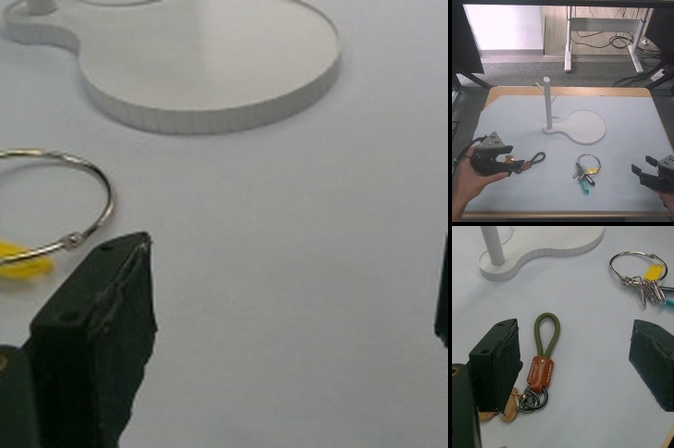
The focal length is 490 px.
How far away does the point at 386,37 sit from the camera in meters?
0.338

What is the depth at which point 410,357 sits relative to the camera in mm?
173

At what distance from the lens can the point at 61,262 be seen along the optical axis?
0.217 meters

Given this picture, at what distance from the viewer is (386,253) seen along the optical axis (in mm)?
207

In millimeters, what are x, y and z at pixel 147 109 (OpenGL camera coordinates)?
(-41, 63, -274)

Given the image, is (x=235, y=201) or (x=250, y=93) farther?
(x=250, y=93)

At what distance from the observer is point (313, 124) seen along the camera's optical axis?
27.3cm

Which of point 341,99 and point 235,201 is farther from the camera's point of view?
point 341,99

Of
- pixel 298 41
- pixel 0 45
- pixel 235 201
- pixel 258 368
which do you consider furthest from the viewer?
pixel 0 45

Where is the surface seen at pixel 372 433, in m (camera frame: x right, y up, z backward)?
(0.049, -0.069, -0.156)

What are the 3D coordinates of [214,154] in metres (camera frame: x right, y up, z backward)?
(-0.004, 0.037, -0.262)

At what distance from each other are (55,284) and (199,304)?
2.46 inches

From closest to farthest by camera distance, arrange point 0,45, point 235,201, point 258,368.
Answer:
point 258,368
point 235,201
point 0,45

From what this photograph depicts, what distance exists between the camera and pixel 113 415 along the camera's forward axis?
0.250 ft

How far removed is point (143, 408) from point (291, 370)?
0.176ft

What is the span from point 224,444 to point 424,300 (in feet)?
0.312

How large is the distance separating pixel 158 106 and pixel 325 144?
9.3cm

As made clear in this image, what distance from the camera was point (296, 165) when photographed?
25.1 cm

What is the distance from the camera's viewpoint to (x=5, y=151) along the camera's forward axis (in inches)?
10.53

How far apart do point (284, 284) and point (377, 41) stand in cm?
21.9

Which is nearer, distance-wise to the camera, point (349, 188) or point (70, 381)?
point (70, 381)

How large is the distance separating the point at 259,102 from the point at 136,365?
8.17 inches

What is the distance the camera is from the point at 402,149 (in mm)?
254
